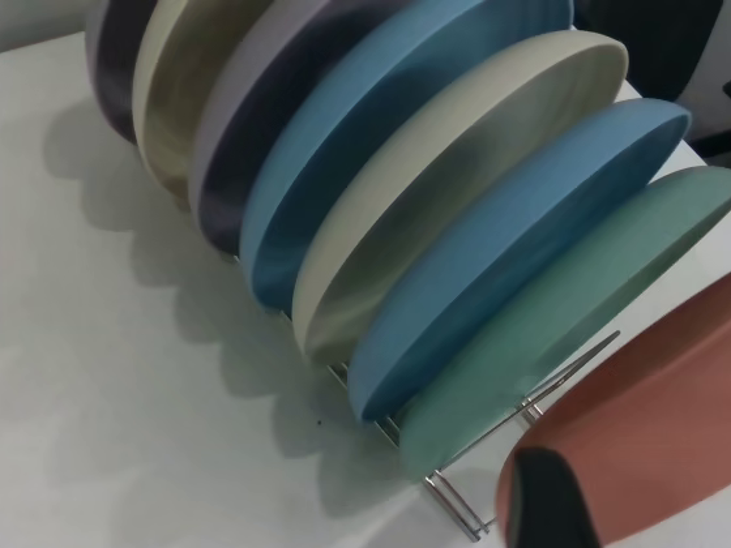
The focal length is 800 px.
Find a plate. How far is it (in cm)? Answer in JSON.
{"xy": [351, 283], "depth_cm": 40.1}
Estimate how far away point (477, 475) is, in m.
0.431
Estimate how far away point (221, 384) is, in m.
0.394
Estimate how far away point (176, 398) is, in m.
0.381
